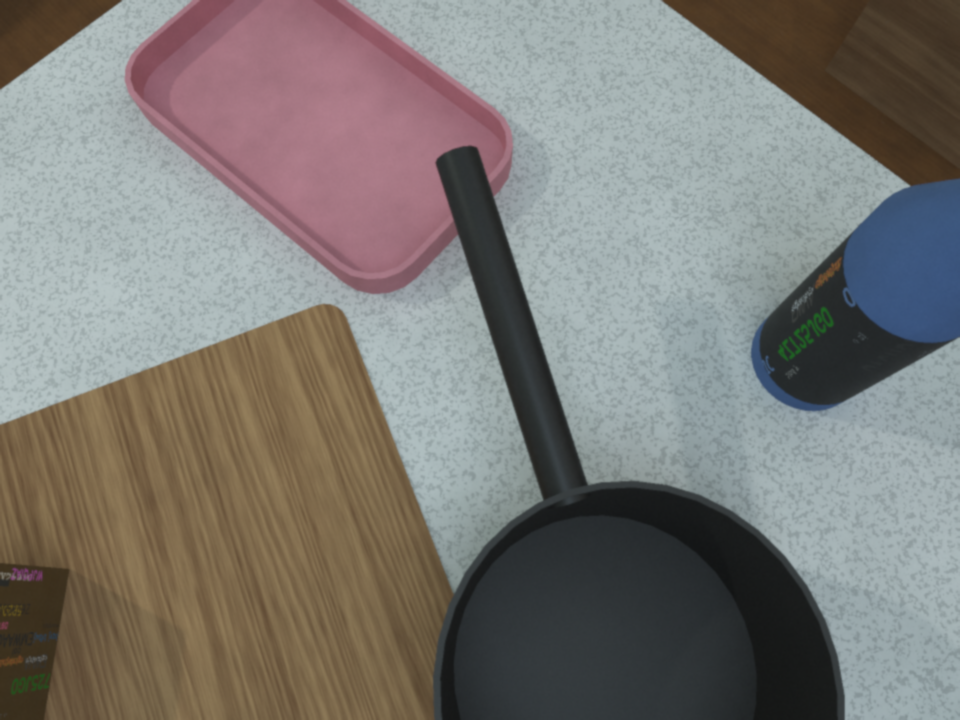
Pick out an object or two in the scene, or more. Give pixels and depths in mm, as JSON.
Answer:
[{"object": "tray", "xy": [319, 127], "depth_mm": 509}]

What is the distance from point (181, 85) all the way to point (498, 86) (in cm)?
21.3

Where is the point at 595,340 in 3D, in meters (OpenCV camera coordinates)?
(0.070, -0.012, 0.467)

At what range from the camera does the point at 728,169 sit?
19.78 inches

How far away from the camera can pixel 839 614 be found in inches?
16.52

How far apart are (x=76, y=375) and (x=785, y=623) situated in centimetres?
41.2

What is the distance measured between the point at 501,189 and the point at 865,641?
0.335m

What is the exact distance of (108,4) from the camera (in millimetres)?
1408

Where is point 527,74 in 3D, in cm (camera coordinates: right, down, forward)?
(3.2, -19.4, 52.5)

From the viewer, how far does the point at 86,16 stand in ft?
4.593

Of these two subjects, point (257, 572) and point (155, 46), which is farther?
point (155, 46)

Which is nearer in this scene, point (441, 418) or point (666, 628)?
point (666, 628)

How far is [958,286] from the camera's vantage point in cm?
30.1

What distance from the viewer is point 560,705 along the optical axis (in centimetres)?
40.1

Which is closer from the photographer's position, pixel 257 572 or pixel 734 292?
pixel 257 572

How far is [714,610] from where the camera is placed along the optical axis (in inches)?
16.35

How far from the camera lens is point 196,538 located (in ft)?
1.415

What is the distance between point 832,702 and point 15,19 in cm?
164.5
